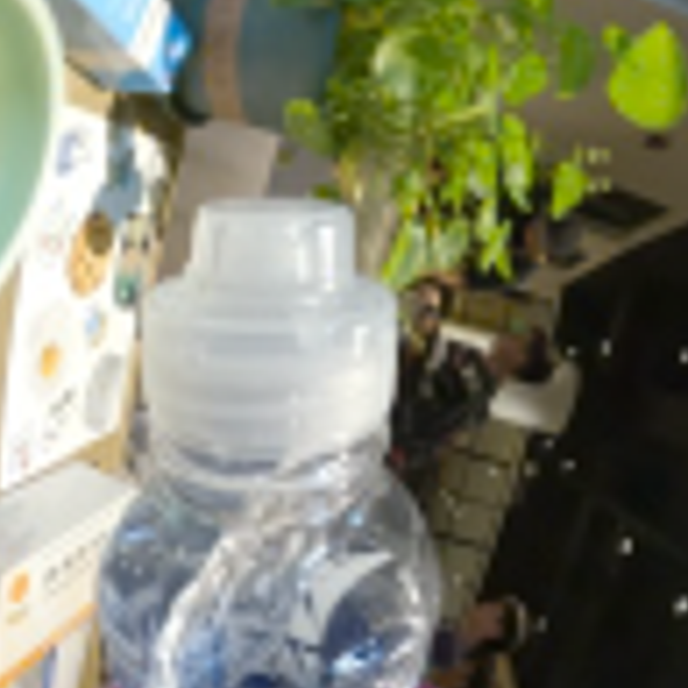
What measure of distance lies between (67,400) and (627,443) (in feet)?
15.14

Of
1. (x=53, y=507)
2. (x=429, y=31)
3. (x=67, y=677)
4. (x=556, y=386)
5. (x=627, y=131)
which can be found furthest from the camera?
(x=556, y=386)

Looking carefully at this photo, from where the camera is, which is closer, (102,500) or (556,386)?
(102,500)

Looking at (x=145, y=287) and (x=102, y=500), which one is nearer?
(x=102, y=500)

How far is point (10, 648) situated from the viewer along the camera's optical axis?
0.24 metres

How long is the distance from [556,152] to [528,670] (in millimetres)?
4038

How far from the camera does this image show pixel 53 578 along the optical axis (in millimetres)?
277

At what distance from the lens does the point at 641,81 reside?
27.3 cm

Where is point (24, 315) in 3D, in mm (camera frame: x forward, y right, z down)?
(292, -164, -19)

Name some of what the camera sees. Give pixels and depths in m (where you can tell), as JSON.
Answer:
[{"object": "clear water bottle", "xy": [280, 634]}, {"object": "leafy plant", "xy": [457, 31], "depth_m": 0.293}]

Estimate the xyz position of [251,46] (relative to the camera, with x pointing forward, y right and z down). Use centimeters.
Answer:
(31.0, -4.6, -16.5)

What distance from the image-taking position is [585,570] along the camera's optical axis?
14.173 ft

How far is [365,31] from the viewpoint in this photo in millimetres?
301

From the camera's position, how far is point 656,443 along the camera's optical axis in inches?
153.68

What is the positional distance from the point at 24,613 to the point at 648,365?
15.317ft

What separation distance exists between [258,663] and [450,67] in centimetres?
29.1

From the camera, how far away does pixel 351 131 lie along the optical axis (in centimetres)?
34.1

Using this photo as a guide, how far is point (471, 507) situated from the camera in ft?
19.69
